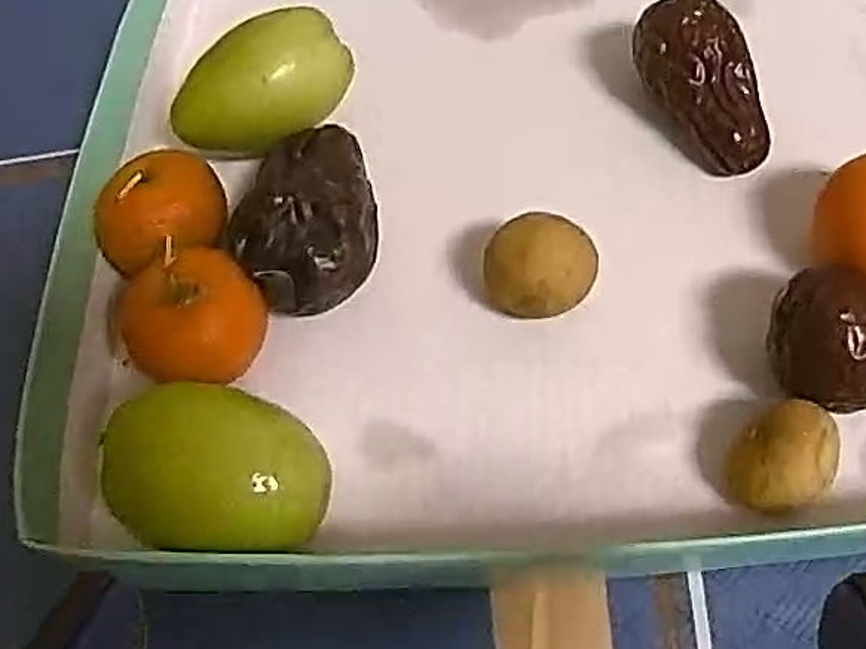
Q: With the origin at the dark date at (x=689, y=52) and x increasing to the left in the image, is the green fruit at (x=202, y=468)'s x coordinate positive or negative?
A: Positive.
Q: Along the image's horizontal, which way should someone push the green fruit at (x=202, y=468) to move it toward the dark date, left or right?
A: Right.
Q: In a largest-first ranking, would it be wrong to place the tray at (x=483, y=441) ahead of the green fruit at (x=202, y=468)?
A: No.
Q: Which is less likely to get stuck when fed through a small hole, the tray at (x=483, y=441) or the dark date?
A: The dark date.
